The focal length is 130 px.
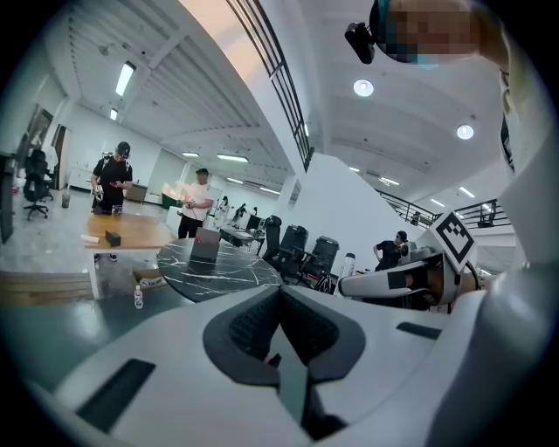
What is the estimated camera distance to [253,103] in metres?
1.355

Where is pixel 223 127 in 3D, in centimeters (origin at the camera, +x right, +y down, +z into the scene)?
(-129.3, -218.2, 254.6)

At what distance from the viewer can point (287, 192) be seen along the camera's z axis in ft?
11.652

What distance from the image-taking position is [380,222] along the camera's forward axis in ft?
11.720

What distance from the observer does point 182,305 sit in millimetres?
1036

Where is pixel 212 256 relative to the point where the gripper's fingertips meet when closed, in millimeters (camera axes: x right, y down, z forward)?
(-448, 174, 698)

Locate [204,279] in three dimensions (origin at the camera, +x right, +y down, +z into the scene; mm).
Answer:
(-365, 285, 571)

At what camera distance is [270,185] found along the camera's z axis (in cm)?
617.5

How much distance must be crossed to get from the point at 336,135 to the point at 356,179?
3181mm

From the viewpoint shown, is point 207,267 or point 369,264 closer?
point 207,267

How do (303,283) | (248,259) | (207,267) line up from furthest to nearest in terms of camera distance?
(303,283) → (248,259) → (207,267)

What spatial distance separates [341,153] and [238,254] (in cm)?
796.5

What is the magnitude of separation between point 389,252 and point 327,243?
1.448 metres

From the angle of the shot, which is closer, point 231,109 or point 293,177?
point 231,109

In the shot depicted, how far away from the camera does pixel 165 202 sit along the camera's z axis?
4.954 m

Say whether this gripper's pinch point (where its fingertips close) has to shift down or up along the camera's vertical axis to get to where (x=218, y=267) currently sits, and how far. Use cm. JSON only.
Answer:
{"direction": "down", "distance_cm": 22.5}

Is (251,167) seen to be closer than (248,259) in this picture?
No

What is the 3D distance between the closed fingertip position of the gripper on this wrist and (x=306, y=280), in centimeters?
285.5

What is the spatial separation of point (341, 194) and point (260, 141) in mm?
2889

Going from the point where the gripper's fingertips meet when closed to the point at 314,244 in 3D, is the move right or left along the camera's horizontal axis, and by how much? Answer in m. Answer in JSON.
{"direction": "right", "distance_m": 1.085}

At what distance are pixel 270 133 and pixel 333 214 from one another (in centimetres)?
301.1

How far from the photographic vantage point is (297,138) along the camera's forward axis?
3.148m

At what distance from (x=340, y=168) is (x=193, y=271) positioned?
15.648 feet

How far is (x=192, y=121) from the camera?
2.448 meters

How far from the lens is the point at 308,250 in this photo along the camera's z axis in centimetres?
405.5

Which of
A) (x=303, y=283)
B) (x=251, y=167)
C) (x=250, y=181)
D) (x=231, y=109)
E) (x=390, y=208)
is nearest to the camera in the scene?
(x=231, y=109)

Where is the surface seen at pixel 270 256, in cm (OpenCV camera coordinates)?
(-14.6, 56.8, 214.0)
